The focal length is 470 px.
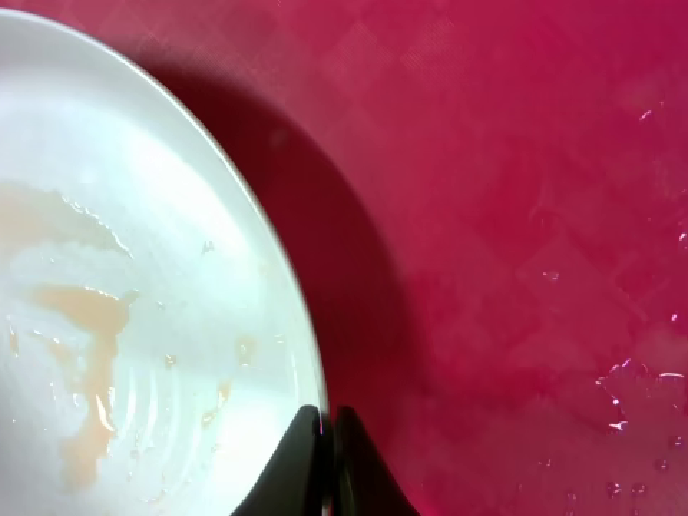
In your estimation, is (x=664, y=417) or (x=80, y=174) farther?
(x=80, y=174)

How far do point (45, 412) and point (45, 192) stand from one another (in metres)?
0.06

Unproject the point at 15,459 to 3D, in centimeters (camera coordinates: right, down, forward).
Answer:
(-10.0, 6.1, 13.7)

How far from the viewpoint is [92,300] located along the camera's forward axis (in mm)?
122

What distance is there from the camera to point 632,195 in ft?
0.30

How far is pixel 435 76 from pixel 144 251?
81 mm

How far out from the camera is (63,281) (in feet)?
0.41

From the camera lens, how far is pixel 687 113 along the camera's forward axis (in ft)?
0.29

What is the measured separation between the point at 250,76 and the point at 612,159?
8.0 centimetres

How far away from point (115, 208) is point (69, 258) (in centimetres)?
2.2

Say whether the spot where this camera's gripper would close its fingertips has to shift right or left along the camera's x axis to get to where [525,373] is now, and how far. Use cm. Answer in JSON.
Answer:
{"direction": "right", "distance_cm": 4.3}

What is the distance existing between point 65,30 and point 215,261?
65mm

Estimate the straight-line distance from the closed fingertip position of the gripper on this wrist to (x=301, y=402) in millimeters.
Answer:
16

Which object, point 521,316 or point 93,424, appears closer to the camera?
point 521,316

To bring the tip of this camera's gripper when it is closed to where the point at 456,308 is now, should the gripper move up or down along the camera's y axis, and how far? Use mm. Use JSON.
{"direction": "up", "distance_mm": 23}

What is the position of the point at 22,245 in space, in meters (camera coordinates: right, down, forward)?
(-0.091, -0.003, 0.127)

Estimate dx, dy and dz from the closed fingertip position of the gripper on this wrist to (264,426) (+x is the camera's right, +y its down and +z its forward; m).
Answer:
(-0.016, 0.007, 0.019)

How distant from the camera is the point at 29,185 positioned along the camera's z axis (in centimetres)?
12.3

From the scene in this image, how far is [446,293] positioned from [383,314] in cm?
1.5

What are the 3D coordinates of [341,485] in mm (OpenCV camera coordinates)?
(0, 32, 65)

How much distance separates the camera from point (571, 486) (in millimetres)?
102

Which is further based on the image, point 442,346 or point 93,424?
point 93,424

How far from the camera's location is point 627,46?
89 mm

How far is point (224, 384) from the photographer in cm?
11.5

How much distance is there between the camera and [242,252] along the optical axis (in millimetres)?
108
